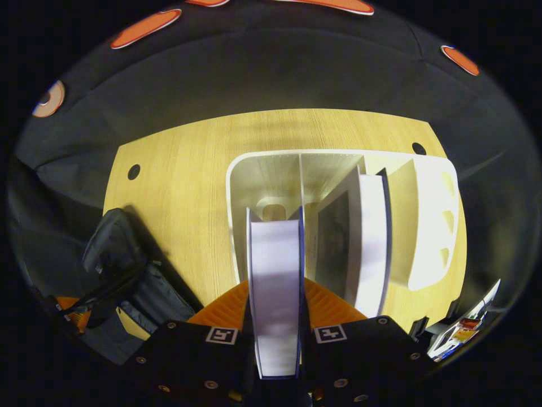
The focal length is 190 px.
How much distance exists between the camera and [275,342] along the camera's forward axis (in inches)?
3.69

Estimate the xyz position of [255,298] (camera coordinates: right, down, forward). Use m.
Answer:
(-0.010, 0.072, 0.106)

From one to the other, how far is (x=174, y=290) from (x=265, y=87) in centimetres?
52.5

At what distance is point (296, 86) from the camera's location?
1.036ft

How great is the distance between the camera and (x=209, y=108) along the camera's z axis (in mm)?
387

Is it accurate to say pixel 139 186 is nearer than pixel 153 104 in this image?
No

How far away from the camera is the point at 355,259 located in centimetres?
13.3

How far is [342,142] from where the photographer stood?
0.370 metres

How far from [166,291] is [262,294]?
32.7 centimetres

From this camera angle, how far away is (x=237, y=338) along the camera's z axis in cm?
6.0

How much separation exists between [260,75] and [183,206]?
358 mm

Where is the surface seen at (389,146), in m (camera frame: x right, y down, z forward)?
(0.293, -0.164, 0.359)

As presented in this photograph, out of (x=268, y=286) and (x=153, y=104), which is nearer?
(x=268, y=286)

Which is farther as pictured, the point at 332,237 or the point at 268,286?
the point at 332,237

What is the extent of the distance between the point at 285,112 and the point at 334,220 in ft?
1.172

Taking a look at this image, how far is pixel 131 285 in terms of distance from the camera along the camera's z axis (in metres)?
0.278

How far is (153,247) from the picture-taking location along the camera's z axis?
348mm

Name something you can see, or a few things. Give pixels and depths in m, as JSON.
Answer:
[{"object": "white bookshelf", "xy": [259, 169], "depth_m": 0.216}, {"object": "thick book", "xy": [275, 282], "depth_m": 0.112}]
